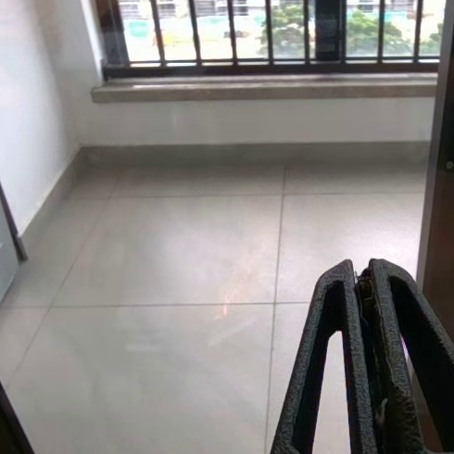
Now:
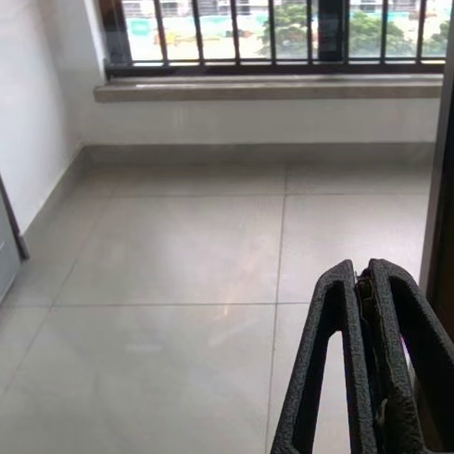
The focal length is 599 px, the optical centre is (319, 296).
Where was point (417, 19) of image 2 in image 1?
[414, 19]
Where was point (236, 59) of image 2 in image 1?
[234, 60]
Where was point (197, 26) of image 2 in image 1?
[195, 27]
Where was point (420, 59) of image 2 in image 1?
[417, 58]
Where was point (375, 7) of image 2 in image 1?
[373, 7]
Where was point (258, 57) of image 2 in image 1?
[255, 58]
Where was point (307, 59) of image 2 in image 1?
[304, 59]
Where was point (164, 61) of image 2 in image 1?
[161, 62]
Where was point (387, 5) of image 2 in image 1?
[385, 4]
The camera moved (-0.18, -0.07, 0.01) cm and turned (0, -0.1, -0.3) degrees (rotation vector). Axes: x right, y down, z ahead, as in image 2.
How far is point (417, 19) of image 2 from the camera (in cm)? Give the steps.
Same point in image 1: (414, 19)
Lens distortion: small
With the camera's turn undone = (414, 19) rotated by (0, 0.1, 0.3) degrees = (417, 19)
Parallax in x = 417 - 417 = 0 px, too small to triangulate
Depth by eye: about 212.0 cm
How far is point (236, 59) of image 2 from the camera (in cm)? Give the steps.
Same point in image 1: (234, 60)
Lens distortion: small
With the camera's turn undone = (234, 60) rotated by (0, 0.1, 0.3) degrees = (236, 60)
Parallax in y = 60 - 59 = 1 px, too small to triangulate
Depth by eye: about 227.2 cm
